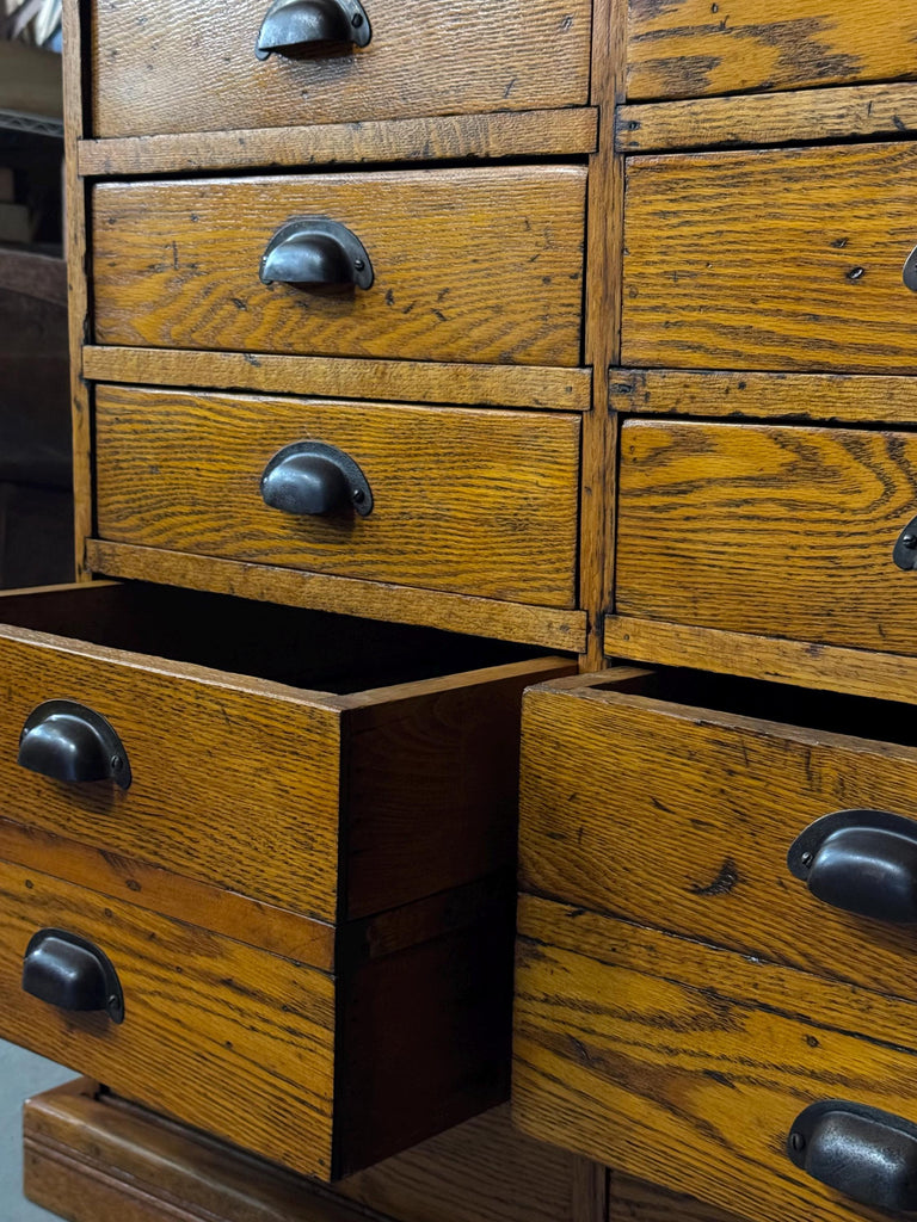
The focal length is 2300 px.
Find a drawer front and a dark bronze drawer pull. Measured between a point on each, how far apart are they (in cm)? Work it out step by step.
Drawer front: at (408, 240), depth ~ 172.6 cm
Dark bronze drawer pull: at (315, 481), depth ~ 176.9 cm
Gap in the image plane ~ 19.3 cm
Depth gap = 176.9 - 172.6 = 4.3 cm
Total distance = sqrt(gap in the image plane**2 + depth gap**2) = sqrt(19.3**2 + 4.3**2) = 19.8 cm
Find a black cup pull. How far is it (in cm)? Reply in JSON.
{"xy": [315, 255], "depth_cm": 173.3}
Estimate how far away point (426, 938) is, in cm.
158.0
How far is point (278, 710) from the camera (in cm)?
152.5
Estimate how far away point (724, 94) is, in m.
1.57
